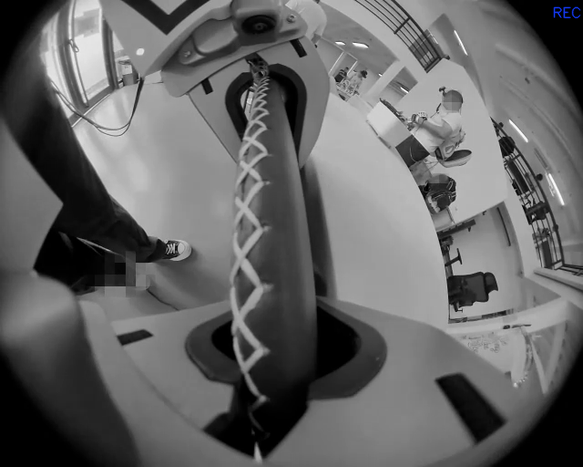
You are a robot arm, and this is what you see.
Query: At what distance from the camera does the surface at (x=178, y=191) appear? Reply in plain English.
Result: Roughly 801 millimetres from the viewpoint.
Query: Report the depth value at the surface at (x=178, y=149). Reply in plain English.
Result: It's about 886 millimetres away.
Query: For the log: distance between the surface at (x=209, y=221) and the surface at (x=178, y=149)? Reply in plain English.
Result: Roughly 754 millimetres in a straight line.
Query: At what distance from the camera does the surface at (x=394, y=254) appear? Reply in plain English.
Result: 229 millimetres from the camera.
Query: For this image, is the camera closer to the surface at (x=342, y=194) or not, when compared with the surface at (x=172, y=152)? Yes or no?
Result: yes
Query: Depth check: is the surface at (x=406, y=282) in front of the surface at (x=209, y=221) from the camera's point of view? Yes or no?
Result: yes
